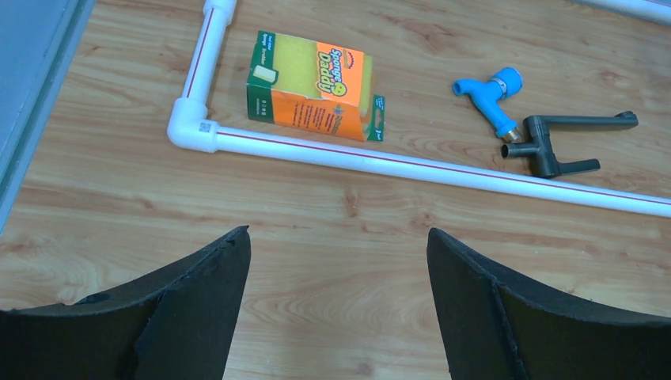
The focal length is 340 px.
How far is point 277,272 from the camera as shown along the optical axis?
0.346 meters

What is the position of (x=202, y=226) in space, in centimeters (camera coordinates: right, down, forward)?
(-14.1, 3.3, 34.6)

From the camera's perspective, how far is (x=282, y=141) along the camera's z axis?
0.363 metres

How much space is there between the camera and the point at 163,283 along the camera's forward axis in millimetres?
85

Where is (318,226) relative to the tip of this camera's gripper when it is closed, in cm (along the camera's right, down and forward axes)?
(-2.4, 1.9, 22.1)

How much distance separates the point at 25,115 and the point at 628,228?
737 mm

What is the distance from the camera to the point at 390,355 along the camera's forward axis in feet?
1.127

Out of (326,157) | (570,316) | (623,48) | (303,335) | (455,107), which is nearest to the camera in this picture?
(570,316)

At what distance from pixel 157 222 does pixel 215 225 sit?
0.056 m

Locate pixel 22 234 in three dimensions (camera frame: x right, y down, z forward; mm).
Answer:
(-293, 38, 310)

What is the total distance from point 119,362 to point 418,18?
1.798 ft

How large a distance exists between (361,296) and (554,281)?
24.1cm

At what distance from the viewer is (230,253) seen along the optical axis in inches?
4.70

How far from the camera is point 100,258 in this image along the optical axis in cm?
31.7

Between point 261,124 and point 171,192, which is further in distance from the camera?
point 261,124

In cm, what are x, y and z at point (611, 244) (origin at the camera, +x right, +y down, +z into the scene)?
(35.3, 6.7, 44.3)

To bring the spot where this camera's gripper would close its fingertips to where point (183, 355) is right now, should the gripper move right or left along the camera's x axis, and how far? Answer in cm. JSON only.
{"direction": "left", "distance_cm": 3.8}

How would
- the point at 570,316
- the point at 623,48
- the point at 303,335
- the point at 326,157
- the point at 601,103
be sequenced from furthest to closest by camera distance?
1. the point at 623,48
2. the point at 601,103
3. the point at 326,157
4. the point at 303,335
5. the point at 570,316

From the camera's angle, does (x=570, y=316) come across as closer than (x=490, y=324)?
Yes

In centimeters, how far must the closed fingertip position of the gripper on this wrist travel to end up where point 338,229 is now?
22.6

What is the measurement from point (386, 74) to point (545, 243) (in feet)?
0.970

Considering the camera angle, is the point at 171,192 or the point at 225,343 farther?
the point at 171,192

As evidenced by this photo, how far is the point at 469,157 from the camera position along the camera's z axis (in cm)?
44.0

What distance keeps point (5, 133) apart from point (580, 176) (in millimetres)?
680

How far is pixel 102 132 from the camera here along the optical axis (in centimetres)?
35.4

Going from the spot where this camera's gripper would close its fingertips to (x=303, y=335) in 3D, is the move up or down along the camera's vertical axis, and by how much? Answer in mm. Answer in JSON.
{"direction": "down", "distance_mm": 121}

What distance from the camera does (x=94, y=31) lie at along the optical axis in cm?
38.9
